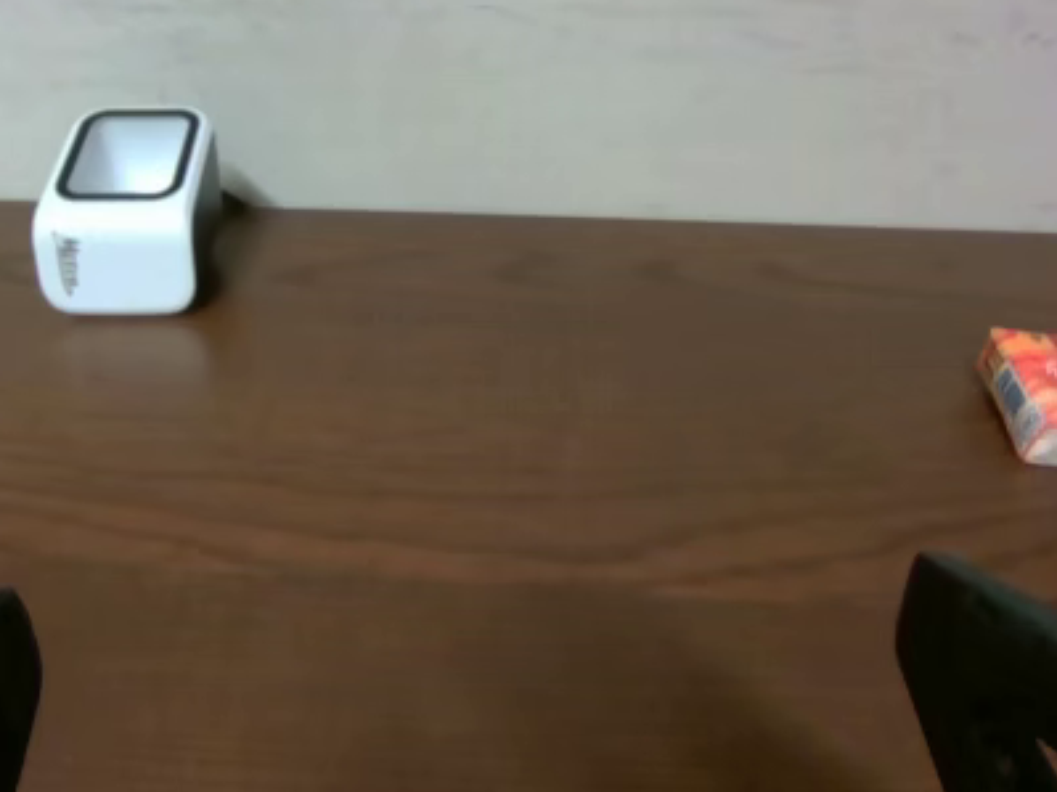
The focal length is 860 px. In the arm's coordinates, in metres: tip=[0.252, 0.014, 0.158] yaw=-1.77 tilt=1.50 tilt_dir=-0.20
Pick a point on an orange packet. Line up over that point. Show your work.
Orange packet: at (1039, 366)
Going straight down, the gripper lands: below the picture
Error right in the picture ≈ 0.275 m
Error up in the picture ≈ 0.279 m
Picture right, in the arm's axes = (cos(yaw), sin(yaw)) = (cos(-1.77), sin(-1.77)) = (-0.198, -0.980)
Picture up, in the arm's axes = (-sin(yaw), cos(yaw)) = (0.980, -0.198)
Move = error right * picture right + error up * picture up = 0.275 * (-0.198, -0.980) + 0.279 * (0.980, -0.198) = (0.219, -0.325) m
New position = tip + move = (0.252, 0.014) + (0.219, -0.325) = (0.471, -0.311) m
Distance to move = sqrt(0.219^2 + (-0.325)^2) = 0.392 m
Lined up to begin with (within 0.02 m)? 0.392 >= 0.02, so no
